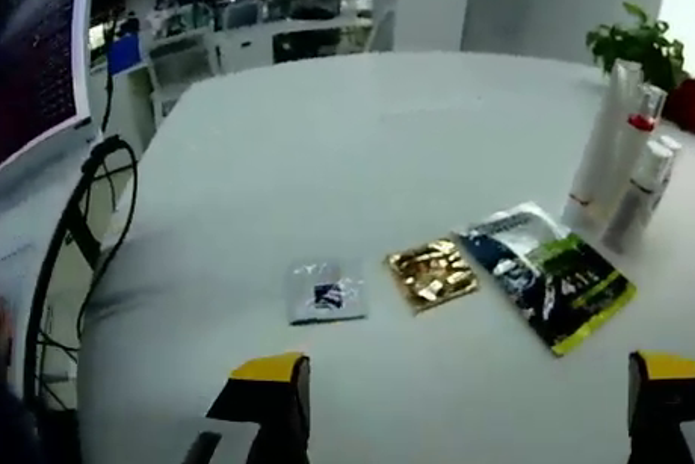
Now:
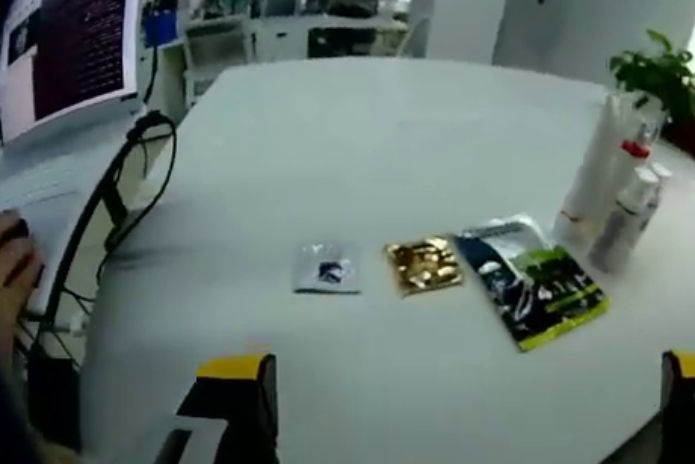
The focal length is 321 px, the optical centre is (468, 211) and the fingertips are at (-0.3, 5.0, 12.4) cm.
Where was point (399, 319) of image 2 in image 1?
[413, 339]
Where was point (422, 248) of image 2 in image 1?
[426, 254]
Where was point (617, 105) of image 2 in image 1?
[623, 77]
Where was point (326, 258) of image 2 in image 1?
[321, 280]
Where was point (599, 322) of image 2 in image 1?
[628, 311]
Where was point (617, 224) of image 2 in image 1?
[632, 204]
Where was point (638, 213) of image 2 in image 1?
[653, 191]
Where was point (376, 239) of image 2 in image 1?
[375, 250]
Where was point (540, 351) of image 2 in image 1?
[575, 353]
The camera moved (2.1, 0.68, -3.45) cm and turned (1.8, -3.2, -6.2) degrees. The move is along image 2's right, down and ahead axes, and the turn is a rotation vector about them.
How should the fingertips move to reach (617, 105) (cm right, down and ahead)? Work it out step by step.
In image 1: (623, 77)
Lens distortion: too large to triangulate
Depth by eye ≈ 28.4 cm
Right of the camera ≈ 14.8 cm
Down from the camera ≈ -10.6 cm
From the fingertips = (right, down, depth) - fingertips = (14.8, -10.6, 28.4) - (-0.3, 5.0, 12.4) = (15.1, -15.6, 16.0) cm
Is that point where the fingertips would close? no
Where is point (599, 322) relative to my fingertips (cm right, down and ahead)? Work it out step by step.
In image 1: (628, 311)
Lens distortion: too large to triangulate
Depth by eye ≈ 28.6 cm
Right of the camera ≈ 12.9 cm
Down from the camera ≈ 11.0 cm
From the fingertips = (right, down, depth) - fingertips = (12.9, 11.0, 28.6) - (-0.3, 5.0, 12.4) = (13.2, 6.0, 16.2) cm
Is that point where the fingertips would close? no
